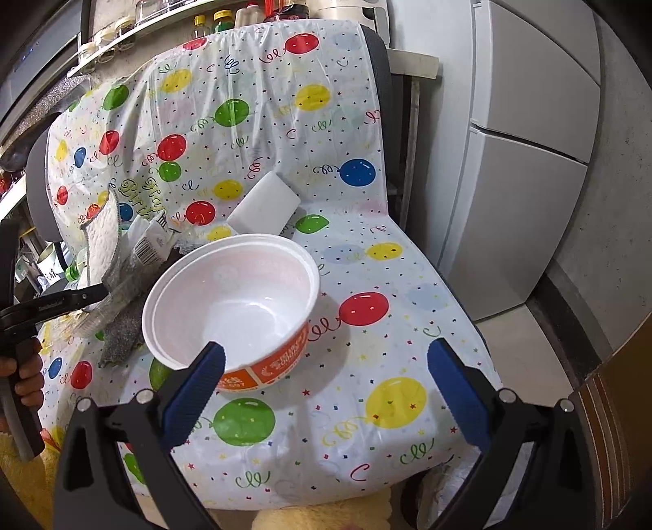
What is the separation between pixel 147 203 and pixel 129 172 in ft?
0.21

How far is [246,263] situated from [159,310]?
3.78 inches

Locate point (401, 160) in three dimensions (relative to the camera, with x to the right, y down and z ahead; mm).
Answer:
(171, -256, 506)

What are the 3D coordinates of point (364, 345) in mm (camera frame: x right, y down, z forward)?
(34, 62, 215)

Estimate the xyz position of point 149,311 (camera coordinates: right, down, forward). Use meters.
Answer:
(-0.140, 0.029, 0.163)

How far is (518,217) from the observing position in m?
0.44

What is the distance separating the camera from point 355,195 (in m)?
0.38

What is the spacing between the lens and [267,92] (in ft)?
0.93

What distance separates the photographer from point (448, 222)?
495mm

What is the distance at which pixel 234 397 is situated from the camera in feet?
0.60

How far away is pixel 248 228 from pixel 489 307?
2.457 ft

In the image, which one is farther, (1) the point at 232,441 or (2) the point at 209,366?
(1) the point at 232,441

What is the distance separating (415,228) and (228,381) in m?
0.62

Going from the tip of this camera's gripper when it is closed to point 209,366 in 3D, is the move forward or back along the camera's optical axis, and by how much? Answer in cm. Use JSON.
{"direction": "back", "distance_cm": 4.0}

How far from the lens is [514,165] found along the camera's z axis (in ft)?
1.14

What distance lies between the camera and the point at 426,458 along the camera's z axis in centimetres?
14.2

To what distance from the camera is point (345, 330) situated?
0.757ft

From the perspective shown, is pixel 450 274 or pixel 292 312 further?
pixel 450 274

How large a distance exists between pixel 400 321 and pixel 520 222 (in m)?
0.48

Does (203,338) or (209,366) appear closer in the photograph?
(209,366)

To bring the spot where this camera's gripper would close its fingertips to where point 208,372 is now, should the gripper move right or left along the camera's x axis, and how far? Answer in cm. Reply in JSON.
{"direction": "left", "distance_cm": 4.8}

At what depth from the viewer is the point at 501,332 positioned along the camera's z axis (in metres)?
0.70

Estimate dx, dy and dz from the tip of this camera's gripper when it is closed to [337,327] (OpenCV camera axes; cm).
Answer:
(1.0, 1.3, 10.4)

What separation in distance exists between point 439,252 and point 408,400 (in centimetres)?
45.7

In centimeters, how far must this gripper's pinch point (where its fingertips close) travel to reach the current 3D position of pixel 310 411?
8.3

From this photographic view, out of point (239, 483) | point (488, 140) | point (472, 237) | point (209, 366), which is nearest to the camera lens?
point (209, 366)

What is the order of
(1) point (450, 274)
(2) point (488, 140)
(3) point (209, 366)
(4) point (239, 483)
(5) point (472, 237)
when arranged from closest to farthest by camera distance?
1. (3) point (209, 366)
2. (4) point (239, 483)
3. (2) point (488, 140)
4. (5) point (472, 237)
5. (1) point (450, 274)
